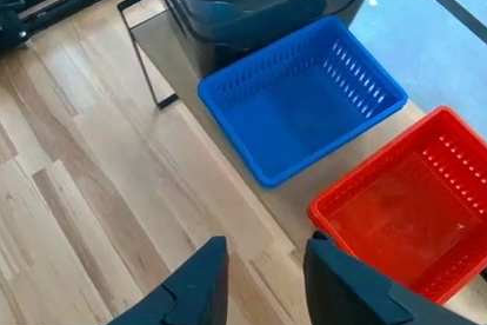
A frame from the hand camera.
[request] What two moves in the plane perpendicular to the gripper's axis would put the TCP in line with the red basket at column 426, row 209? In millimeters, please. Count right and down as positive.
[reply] 169, 88
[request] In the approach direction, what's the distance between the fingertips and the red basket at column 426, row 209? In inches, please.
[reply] 8.9
